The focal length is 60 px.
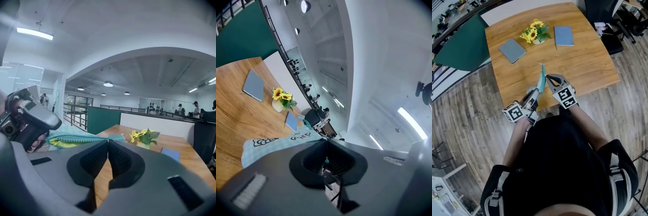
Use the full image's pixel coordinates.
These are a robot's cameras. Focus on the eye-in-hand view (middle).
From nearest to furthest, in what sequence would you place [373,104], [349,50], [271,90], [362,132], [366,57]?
[271,90] < [349,50] < [366,57] < [373,104] < [362,132]

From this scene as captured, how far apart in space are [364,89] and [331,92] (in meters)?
3.476

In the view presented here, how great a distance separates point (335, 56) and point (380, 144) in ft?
17.718

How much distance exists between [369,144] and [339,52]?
566.7cm

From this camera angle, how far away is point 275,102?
42.2 cm

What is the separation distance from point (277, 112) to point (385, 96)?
2.743 m

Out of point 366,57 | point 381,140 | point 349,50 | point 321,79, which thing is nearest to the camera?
point 349,50

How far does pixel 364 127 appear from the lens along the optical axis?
361.8 cm

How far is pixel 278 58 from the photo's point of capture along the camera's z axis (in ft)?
1.683

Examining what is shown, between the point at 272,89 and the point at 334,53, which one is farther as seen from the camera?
the point at 334,53

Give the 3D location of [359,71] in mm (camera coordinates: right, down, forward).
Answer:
(833, -865, 1267)

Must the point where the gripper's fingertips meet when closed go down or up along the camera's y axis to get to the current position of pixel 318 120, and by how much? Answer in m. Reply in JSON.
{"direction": "down", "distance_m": 0.259}

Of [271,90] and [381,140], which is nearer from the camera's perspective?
[271,90]

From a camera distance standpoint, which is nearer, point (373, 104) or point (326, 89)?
point (373, 104)

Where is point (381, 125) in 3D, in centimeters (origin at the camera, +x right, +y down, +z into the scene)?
(268.9, 85.8, 228.2)

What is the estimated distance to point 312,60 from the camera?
4355 millimetres

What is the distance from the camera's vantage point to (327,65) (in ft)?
12.201

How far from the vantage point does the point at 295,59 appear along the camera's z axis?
14.173 feet

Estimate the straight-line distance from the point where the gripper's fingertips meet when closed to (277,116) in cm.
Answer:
49.0

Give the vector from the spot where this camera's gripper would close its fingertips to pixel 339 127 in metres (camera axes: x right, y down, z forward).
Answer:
(1.099, 1.394, 4.459)

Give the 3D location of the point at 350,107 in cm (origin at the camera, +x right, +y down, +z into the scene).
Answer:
(98.0, -2.3, 224.9)

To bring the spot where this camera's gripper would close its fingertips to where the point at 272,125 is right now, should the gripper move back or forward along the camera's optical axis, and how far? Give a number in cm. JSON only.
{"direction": "forward", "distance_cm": 21.9}

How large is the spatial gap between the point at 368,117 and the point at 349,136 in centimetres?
197.4

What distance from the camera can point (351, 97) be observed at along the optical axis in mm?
1858

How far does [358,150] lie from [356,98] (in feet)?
7.307

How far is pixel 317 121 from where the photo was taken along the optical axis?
150.2 cm

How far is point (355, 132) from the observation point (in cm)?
401.5
